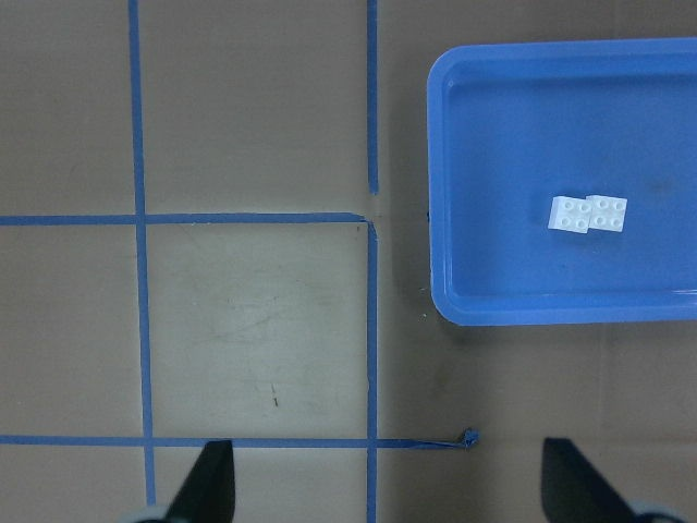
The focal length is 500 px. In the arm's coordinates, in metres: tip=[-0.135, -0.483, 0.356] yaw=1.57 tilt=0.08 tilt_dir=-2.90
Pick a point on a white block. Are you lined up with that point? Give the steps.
White block: pixel (570, 215)
Where the gripper would land: (372, 304)
Offset right in the picture ≈ 0.193 m
Offset up in the picture ≈ 0.088 m
Picture right, in the arm's axes = (cos(yaw), sin(yaw)) = (cos(1.57), sin(1.57)) = (0.001, 1.000)
Picture up, in the arm's axes = (-sin(yaw), cos(yaw)) = (-1.000, 0.001)
Move = offset right * picture right + offset up * picture up = 0.193 * (0.001, 1.000) + 0.088 * (-1.000, 0.001) = (-0.088, 0.193) m
New position = tip + move = (-0.135, -0.483) + (-0.088, 0.193) = (-0.223, -0.290) m
Distance to move = sqrt((-0.088)^2 + 0.193^2) = 0.212 m
Lined up (within 0.02 m)? 0.212 >= 0.02, so no
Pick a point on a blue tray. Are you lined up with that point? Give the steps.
Blue tray: pixel (536, 122)
Where the gripper would land: (372, 304)
Offset right in the picture ≈ 0.166 m
Offset up in the picture ≈ 0.181 m
Picture right, in the arm's axes = (cos(yaw), sin(yaw)) = (cos(1.57), sin(1.57)) = (0.001, 1.000)
Picture up, in the arm's axes = (-sin(yaw), cos(yaw)) = (-1.000, 0.001)
Move = offset right * picture right + offset up * picture up = 0.166 * (0.001, 1.000) + 0.181 * (-1.000, 0.001) = (-0.181, 0.166) m
New position = tip + move = (-0.135, -0.483) + (-0.181, 0.166) = (-0.316, -0.317) m
Distance to move = sqrt((-0.181)^2 + 0.166^2) = 0.246 m
Lined up (within 0.02 m)? 0.246 >= 0.02, so no
